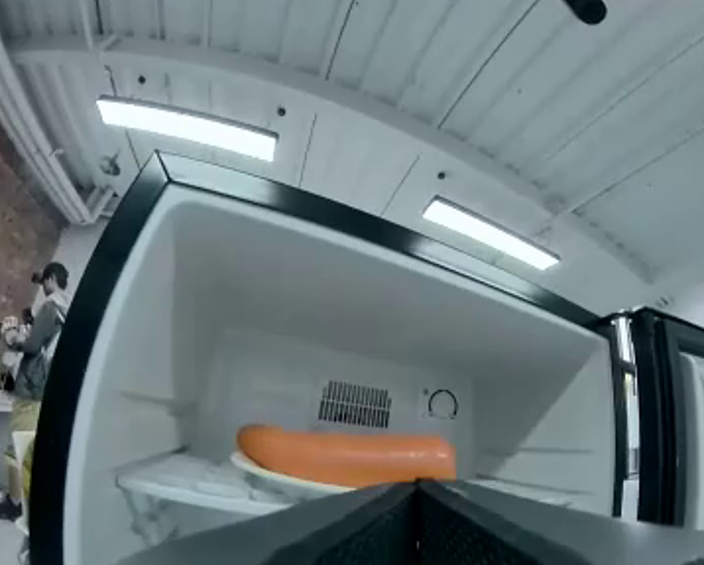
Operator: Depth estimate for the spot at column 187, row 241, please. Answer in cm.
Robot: Roughly 17.6 cm.
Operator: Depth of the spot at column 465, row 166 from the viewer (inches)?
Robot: Roughly 68.8 in.
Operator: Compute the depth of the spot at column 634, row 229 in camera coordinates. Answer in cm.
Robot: Roughly 188.1 cm.
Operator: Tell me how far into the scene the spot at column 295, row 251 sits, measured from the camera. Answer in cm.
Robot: Roughly 18.6 cm.
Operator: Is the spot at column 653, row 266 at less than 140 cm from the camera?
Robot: No.
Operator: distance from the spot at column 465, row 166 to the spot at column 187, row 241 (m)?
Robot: Roughly 1.895 m.
